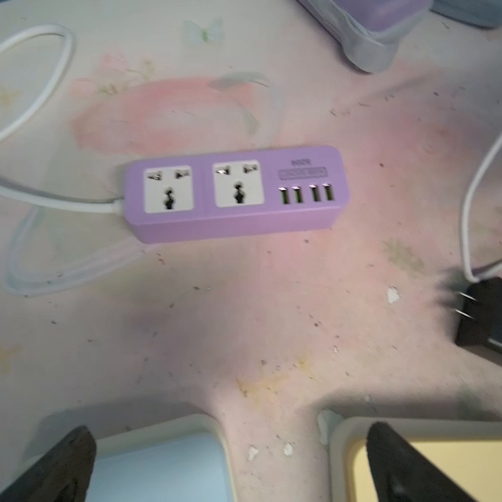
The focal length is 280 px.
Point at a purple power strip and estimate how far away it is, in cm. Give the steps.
Pixel: (251, 192)
Opposite edges: (124, 203), (347, 184)
Size in the image = √((347 − 124)² + (203 − 184)²) = 224 px
Physical size ≈ 15.4 cm
Distance from the camera = focal length × physical size ÷ size in the image = 280 × 15.4 ÷ 224 = 19.2 cm
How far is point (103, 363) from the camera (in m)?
0.193
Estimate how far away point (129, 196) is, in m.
0.192
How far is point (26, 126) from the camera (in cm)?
24.3
